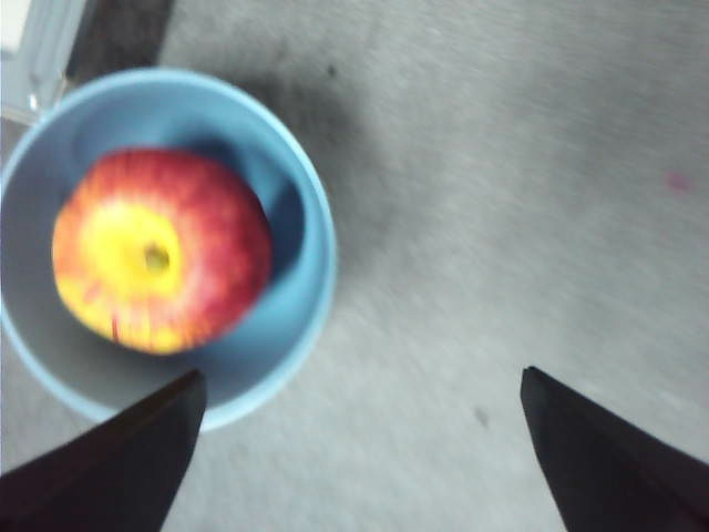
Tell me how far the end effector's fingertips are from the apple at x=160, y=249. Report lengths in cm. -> 8.5
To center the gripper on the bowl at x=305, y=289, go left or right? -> left
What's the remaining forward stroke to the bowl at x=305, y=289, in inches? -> 2.8
